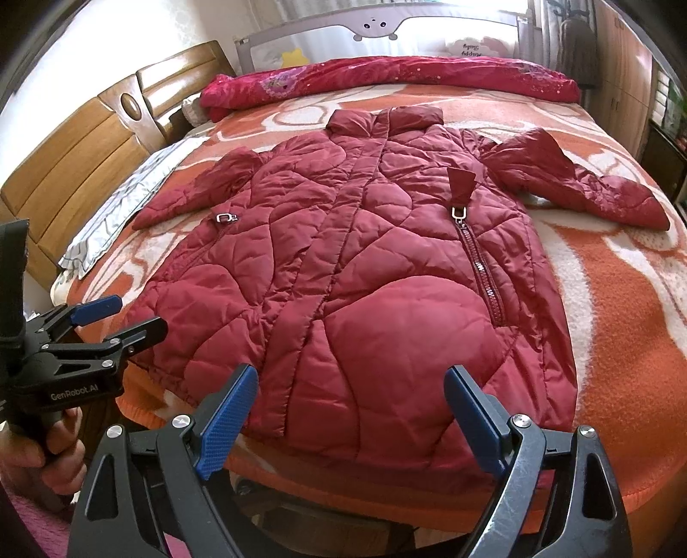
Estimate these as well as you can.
[request] How much distance separates the camera from the point at (317, 343)?
[reply] ~20.6 centimetres
[request] How much distance separates the camera from the point at (252, 163)?
[reply] ~45.6 centimetres
[request] How much distance separates the camera from the point at (458, 174)?
[reply] ~29.8 centimetres
[request] How much distance separates the camera from the point at (350, 265)?
[reply] ~25.9 centimetres
[request] How much distance separates the camera from the point at (324, 398)?
[reply] ~18.3 centimetres
[request] How much distance separates the camera from the point at (283, 184)?
[reply] ~38.1 centimetres
[request] Compute the norm of the vector from the point at (364, 273) to the point at (283, 184).
[reply] ~23.2 centimetres
[request] Let me know the depth of the point at (364, 273).
[reply] ~24.9 centimetres
